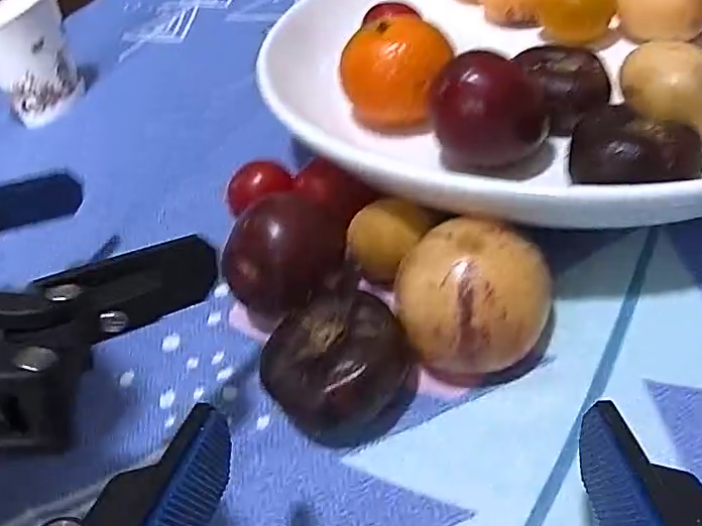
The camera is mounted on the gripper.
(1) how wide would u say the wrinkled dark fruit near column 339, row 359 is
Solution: 3.9 centimeters.
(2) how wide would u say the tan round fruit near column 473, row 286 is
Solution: 4.2 centimeters.
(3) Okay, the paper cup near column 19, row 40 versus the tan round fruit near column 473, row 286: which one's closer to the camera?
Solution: The tan round fruit.
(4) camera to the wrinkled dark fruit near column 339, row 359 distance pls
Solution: 15.9 centimeters.
